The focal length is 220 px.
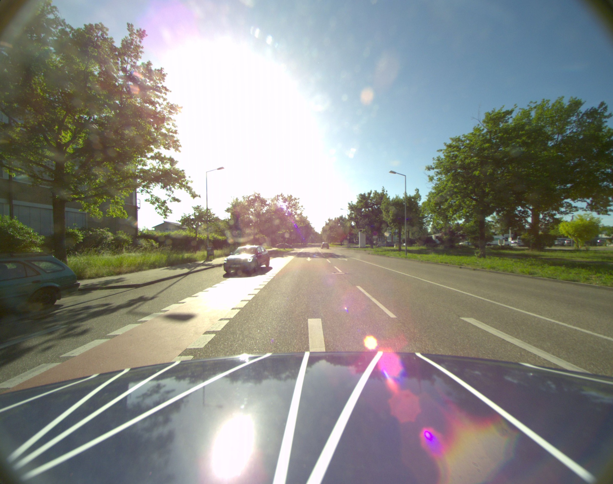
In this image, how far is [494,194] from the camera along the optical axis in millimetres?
11765

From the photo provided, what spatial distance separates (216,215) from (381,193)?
26675 mm

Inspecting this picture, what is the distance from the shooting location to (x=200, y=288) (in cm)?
845

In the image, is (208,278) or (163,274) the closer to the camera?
(208,278)

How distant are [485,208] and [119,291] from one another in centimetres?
1918

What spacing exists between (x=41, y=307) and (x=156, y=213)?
11571 millimetres

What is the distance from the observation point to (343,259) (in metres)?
20.6

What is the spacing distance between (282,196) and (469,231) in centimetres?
4514

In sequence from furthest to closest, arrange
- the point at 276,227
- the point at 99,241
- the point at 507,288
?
the point at 276,227, the point at 99,241, the point at 507,288

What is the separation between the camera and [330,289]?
7.46m

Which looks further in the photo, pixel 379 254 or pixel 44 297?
pixel 379 254

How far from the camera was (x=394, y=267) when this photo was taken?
46.6 ft

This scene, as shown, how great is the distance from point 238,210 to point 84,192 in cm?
2277

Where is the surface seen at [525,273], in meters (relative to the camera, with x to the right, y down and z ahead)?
(10.08, 1.32, 9.97)

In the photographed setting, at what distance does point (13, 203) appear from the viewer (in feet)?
48.3

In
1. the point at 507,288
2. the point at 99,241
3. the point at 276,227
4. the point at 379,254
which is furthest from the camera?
the point at 276,227

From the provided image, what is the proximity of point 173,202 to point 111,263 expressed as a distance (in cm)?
473

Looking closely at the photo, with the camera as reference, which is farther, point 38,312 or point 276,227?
point 276,227

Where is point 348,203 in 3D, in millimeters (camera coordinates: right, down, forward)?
(7514, -7584, 40048)

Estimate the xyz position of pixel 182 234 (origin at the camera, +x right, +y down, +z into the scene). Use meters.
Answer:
(-14.60, -1.16, 25.08)

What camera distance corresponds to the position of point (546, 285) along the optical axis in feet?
28.1

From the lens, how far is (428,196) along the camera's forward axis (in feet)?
60.2

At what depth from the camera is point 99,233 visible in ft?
57.6
